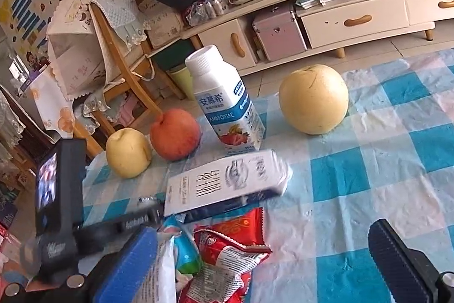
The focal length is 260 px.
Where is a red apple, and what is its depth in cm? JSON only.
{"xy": [175, 134], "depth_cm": 35.4}
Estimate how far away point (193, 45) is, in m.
1.411
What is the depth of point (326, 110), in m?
0.269
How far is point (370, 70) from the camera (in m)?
0.357
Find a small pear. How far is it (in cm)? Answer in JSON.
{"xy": [128, 152], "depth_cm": 37.0}
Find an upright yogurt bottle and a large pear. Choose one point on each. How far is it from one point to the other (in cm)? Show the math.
Upright yogurt bottle: pixel (223, 98), depth ~ 28.1 cm
Large pear: pixel (314, 99), depth ~ 26.4 cm
Difference across the image ~ 9.5 cm
Depth difference = 28.1 - 26.4 = 1.7 cm
Straight-line distance = sqrt(difference across the image**2 + depth difference**2) = sqrt(9.5**2 + 1.7**2) = 9.7 cm
